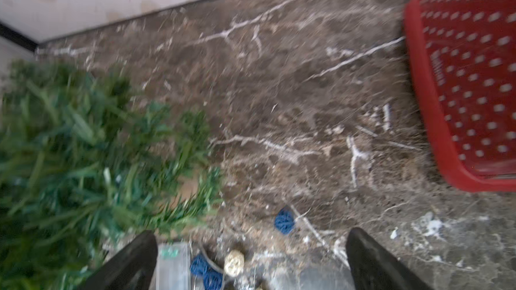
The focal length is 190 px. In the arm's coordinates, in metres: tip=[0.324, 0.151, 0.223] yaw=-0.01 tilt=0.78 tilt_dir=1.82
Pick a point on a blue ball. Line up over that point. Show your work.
Blue ball: at (284, 223)
Where the gripper would land: (287, 207)
Gap right in the image ≈ -0.003 m
Gap up in the image ≈ -0.018 m
Image right, in the arm's axes = (cos(yaw), sin(yaw)) = (cos(-0.01), sin(-0.01)) = (1.000, -0.010)
Image up, in the arm's axes = (-sin(yaw), cos(yaw)) = (0.010, 1.000)
Move = gap right × image right + gap up × image up = -0.003 × (1.000, -0.010) + (-0.018) × (0.010, 1.000) = (-0.003, -0.018) m
Goal = tip + move = (0.324, 0.151) + (-0.003, -0.018) = (0.321, 0.133) m
Length of the move = √((-0.003)² + (-0.018)²) = 0.018 m
Already lined up (within 0.02 m)? 0.018 < 0.02, so yes
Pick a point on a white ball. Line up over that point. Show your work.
White ball: at (234, 263)
Where the gripper would land: (287, 207)
Gap right in the image ≈ -0.076 m
Gap up in the image ≈ -0.071 m
Image right, in the arm's axes = (cos(yaw), sin(yaw)) = (cos(-0.01), sin(-0.01)) = (1.000, -0.010)
Image up, in the arm's axes = (-sin(yaw), cos(yaw)) = (0.010, 1.000)
Move = gap right × image right + gap up × image up = -0.076 × (1.000, -0.010) + (-0.071) × (0.010, 1.000) = (-0.077, -0.070) m
Goal = tip + move = (0.324, 0.151) + (-0.077, -0.070) = (0.247, 0.081) m
Length of the move = √((-0.077)² + (-0.070)²) = 0.104 m
Already lined up (within 0.02 m)? 0.104 ≥ 0.02, so no
